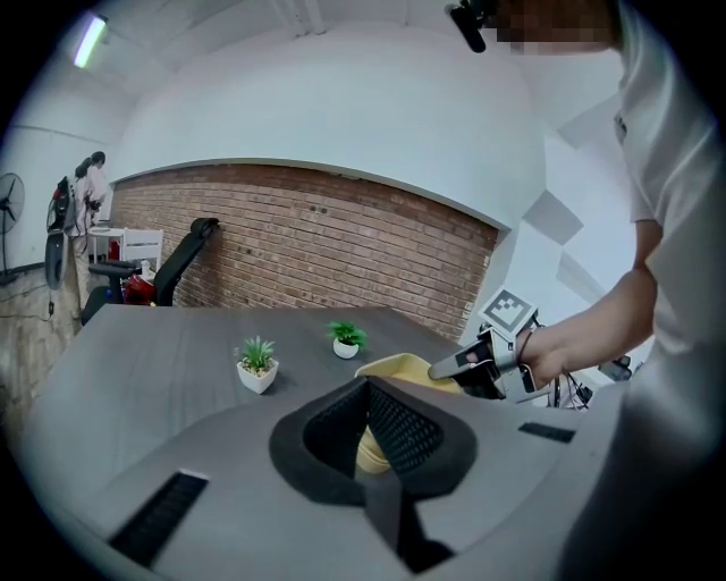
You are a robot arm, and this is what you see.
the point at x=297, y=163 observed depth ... 82 centimetres
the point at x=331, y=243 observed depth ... 98 centimetres
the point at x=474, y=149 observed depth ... 69 centimetres
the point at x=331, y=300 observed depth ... 104 centimetres
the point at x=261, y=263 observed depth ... 103 centimetres
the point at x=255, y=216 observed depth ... 97 centimetres
